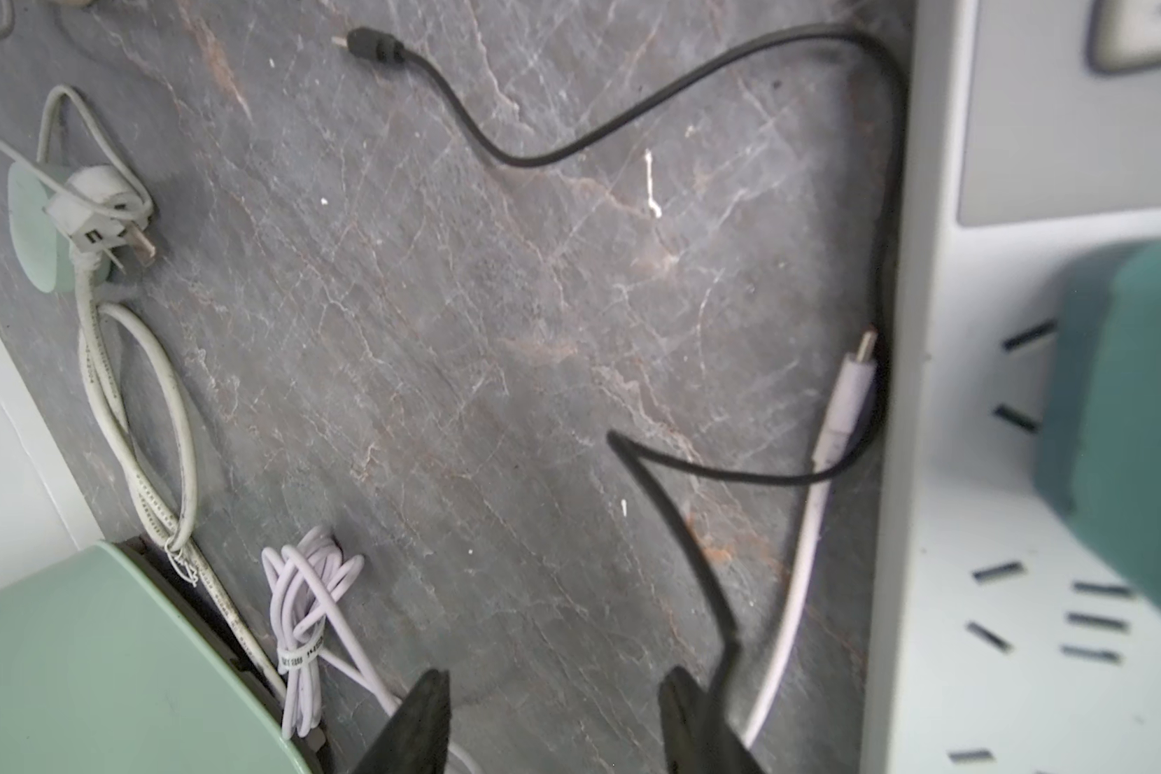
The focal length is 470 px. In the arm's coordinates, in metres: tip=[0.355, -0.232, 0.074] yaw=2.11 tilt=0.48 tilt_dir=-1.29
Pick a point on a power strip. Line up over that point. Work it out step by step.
Power strip: at (1034, 679)
Where the gripper would land: (650, 493)
Offset right in the picture ≈ 0.086 m
Offset up in the picture ≈ -0.001 m
Picture right, in the arm's axes = (cos(yaw), sin(yaw)) = (cos(2.11), sin(2.11)) = (-0.513, 0.858)
Picture up, in the arm's axes = (-sin(yaw), cos(yaw)) = (-0.858, -0.513)
Move = offset right × picture right + offset up × picture up = 0.086 × (-0.513, 0.858) + (-0.001) × (-0.858, -0.513) = (-0.043, 0.074) m
New position = tip + move = (0.355, -0.232) + (-0.043, 0.074) = (0.312, -0.158) m
Length of the move = √((-0.043)² + 0.074²) = 0.086 m
Lined up to begin with (within 0.02 m)? 0.086 ≥ 0.02, so no
